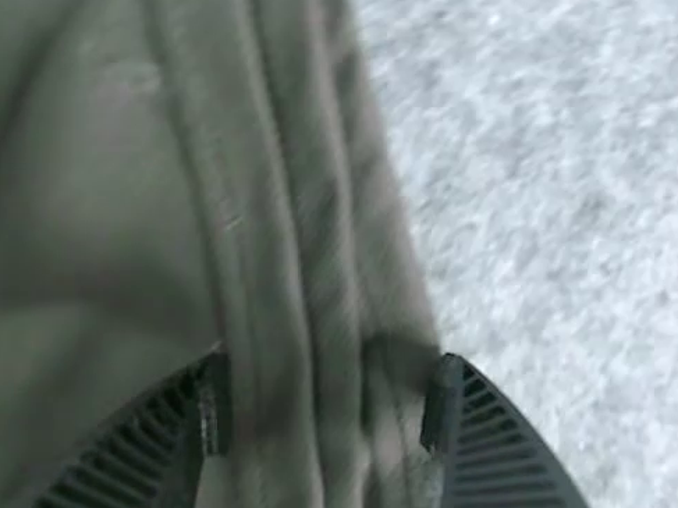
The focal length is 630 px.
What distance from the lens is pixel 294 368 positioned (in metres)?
0.122

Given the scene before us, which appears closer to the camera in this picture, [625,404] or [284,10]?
[284,10]

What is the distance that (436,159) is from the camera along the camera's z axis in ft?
0.420

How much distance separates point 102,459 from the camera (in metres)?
0.093

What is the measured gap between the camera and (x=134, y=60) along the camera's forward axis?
11.8cm

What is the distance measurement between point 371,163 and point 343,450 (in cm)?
5.6

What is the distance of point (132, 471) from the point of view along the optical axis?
0.093m

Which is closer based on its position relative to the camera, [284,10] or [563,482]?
[563,482]

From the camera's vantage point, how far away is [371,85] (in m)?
0.122

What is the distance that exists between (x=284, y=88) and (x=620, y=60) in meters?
0.063

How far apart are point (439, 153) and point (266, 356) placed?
0.053m

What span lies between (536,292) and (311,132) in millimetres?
57

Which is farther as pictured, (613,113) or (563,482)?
(613,113)

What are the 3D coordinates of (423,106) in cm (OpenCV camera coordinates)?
(1.7, -2.9, 12.6)

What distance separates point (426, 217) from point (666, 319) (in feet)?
0.171

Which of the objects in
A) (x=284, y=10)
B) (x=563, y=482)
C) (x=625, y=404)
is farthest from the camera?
(x=625, y=404)

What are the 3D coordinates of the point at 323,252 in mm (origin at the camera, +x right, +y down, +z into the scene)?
(-3, 0, 120)

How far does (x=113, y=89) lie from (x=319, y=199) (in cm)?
4.5

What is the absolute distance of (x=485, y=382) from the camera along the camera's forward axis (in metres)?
0.114

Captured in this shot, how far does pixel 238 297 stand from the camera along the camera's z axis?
121mm

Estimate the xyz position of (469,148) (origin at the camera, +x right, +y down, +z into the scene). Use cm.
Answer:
(2.6, -2.1, 12.8)

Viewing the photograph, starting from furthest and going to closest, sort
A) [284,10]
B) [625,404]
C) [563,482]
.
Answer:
[625,404], [284,10], [563,482]

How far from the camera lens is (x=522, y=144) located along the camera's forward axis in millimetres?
127
